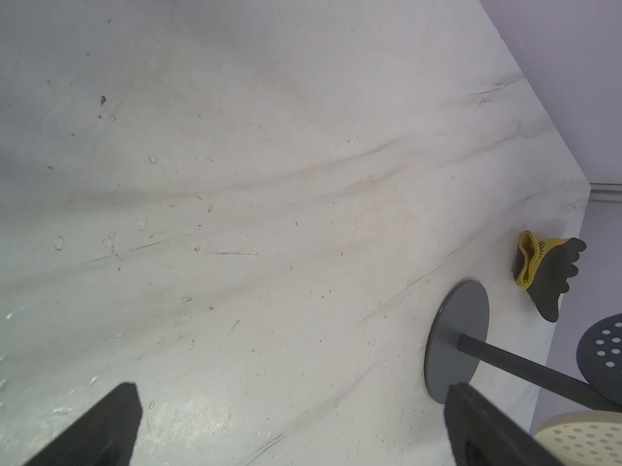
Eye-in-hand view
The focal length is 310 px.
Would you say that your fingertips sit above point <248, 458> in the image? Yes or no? Yes.
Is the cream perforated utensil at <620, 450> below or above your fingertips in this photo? Below.
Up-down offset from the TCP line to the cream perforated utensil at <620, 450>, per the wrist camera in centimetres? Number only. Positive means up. -18.1
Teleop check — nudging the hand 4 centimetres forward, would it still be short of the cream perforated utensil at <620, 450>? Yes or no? Yes.
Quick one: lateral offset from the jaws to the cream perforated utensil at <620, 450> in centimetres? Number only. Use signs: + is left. -26.4
